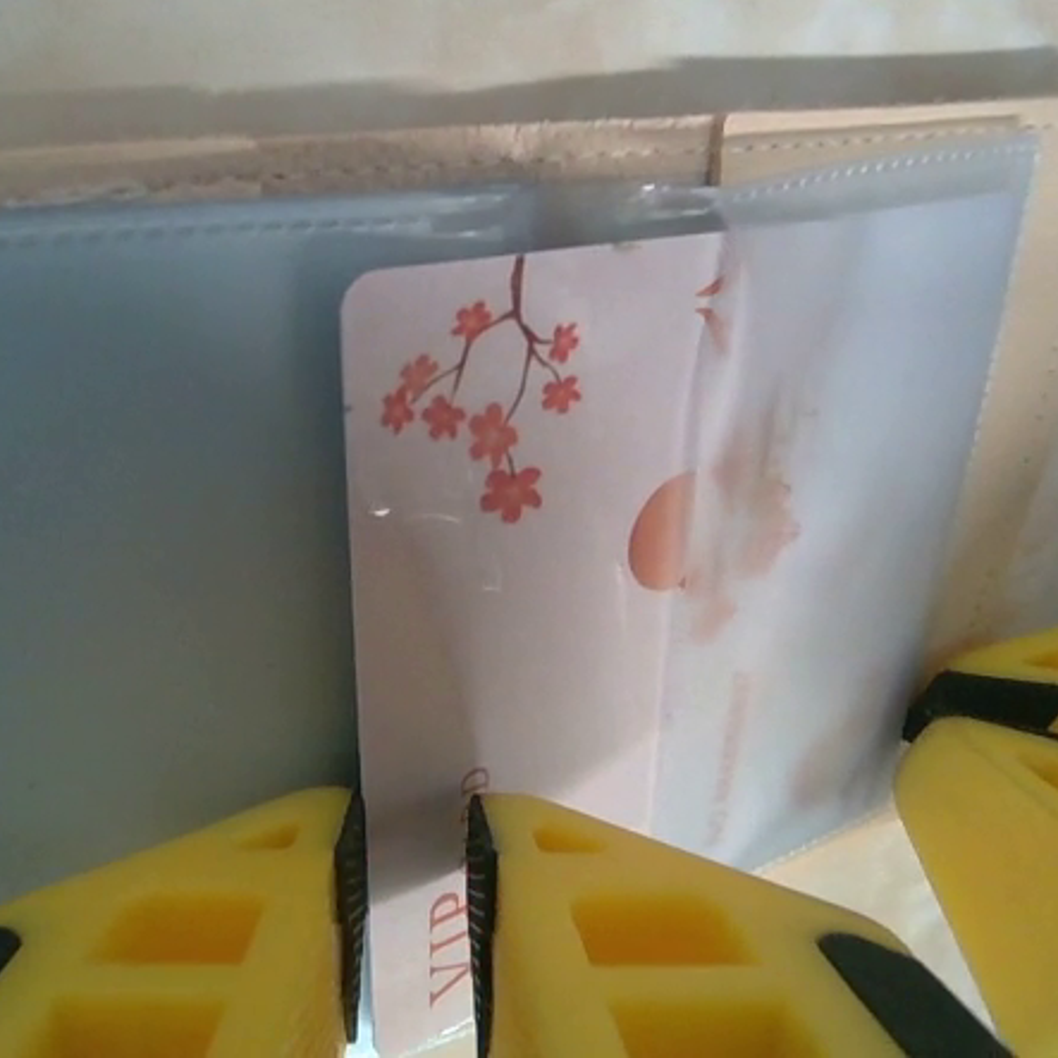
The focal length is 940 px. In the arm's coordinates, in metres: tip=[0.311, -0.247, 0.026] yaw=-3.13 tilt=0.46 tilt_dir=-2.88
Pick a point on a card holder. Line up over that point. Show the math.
Card holder: at (1016, 390)
Where the gripper would land: (404, 813)
Offset right in the image ≈ 0.093 m
Offset up in the image ≈ 0.035 m
Image right, in the arm's axes = (cos(yaw), sin(yaw)) = (cos(-3.13), sin(-3.13)) = (-1.000, -0.012)
Image up, in the arm's axes = (-sin(yaw), cos(yaw)) = (0.012, -1.000)
Move = offset right × image right + offset up × image up = 0.093 × (-1.000, -0.012) + 0.035 × (0.012, -1.000) = (-0.093, -0.036) m
Target = tip + move = (0.311, -0.247) + (-0.093, -0.036) = (0.218, -0.283) m
Length of the move = √((-0.093)² + (-0.036)²) = 0.100 m
Already lined up (within 0.02 m)? 0.100 ≥ 0.02, so no
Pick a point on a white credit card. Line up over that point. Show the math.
White credit card: at (524, 631)
Where the gripper would land: (404, 813)
Offset right in the image ≈ 0.013 m
Offset up in the image ≈ 0.019 m
Image right, in the arm's axes = (cos(yaw), sin(yaw)) = (cos(-3.13), sin(-3.13)) = (-1.000, -0.012)
Image up, in the arm's axes = (-sin(yaw), cos(yaw)) = (0.012, -1.000)
Move = offset right × image right + offset up × image up = 0.013 × (-1.000, -0.012) + 0.019 × (0.012, -1.000) = (-0.013, -0.019) m
Target = tip + move = (0.311, -0.247) + (-0.013, -0.019) = (0.298, -0.266) m
Length of the move = √((-0.013)² + (-0.019)²) = 0.023 m
Already lined up (within 0.02 m)? 0.023 ≥ 0.02, so no
